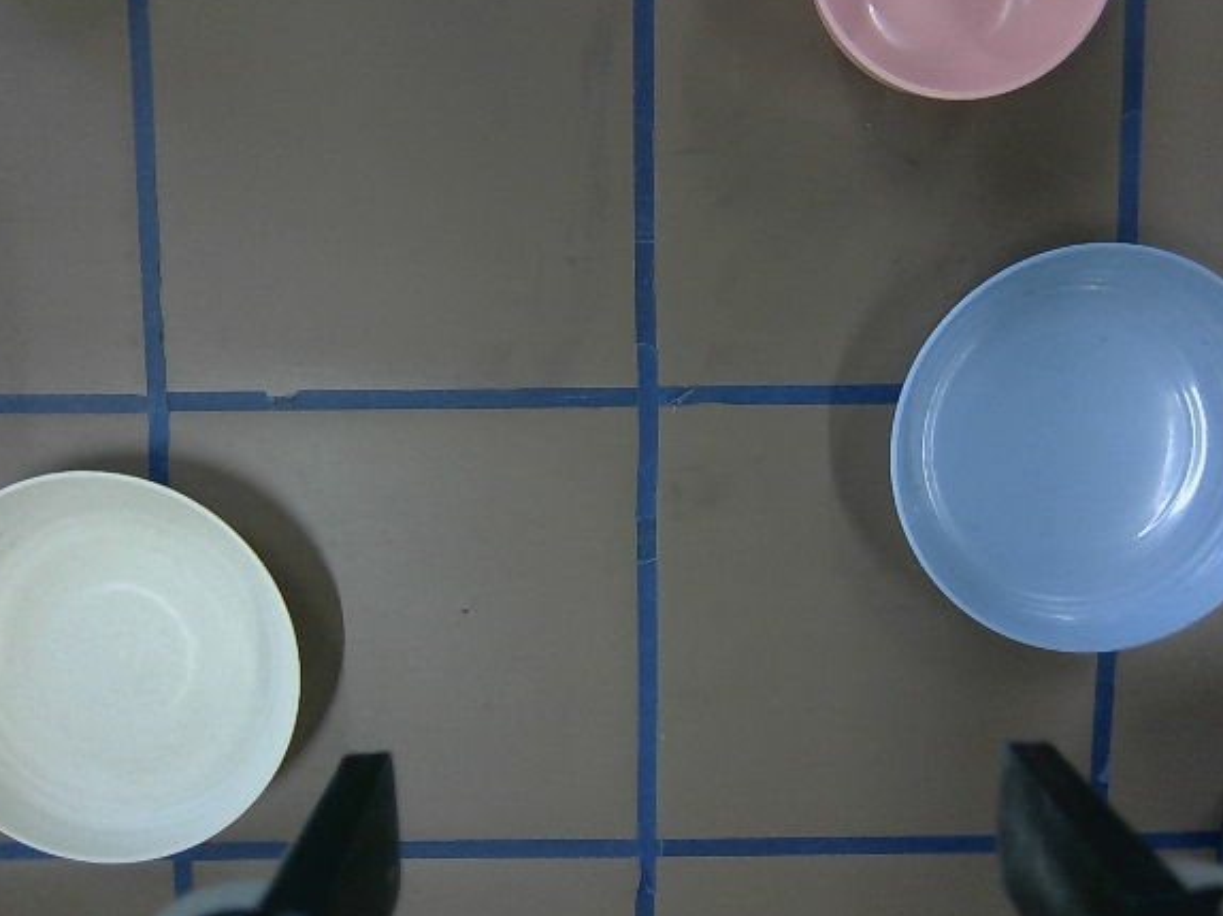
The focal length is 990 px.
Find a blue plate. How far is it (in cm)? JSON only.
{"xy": [1094, 424], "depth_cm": 49.7}
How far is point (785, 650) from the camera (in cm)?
51.4
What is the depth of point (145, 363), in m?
0.50
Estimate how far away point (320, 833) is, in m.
0.12
